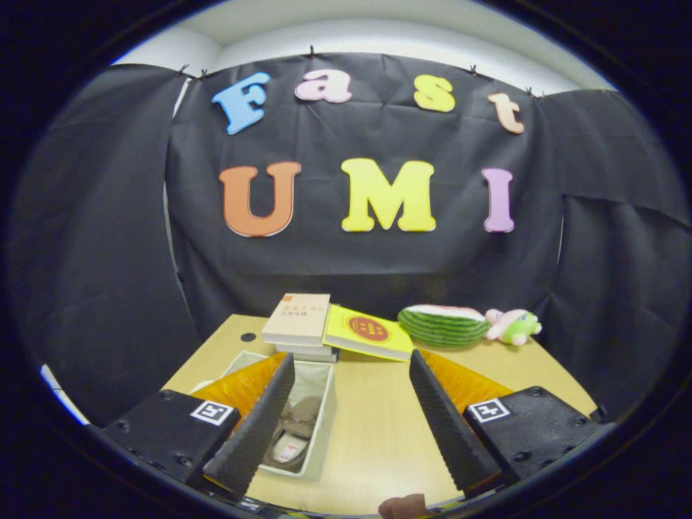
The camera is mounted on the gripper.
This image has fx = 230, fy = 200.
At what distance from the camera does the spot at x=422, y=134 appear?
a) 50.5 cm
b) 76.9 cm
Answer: b) 76.9 cm
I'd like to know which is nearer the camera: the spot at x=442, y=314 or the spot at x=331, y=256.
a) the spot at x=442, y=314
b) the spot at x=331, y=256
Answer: a) the spot at x=442, y=314
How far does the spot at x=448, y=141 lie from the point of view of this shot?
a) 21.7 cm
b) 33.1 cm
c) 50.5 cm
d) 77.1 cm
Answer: d) 77.1 cm
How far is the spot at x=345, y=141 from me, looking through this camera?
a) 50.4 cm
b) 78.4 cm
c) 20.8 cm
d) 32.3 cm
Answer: b) 78.4 cm
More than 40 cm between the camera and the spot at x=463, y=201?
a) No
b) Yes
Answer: b) Yes
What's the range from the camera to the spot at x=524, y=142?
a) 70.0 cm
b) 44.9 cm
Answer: a) 70.0 cm
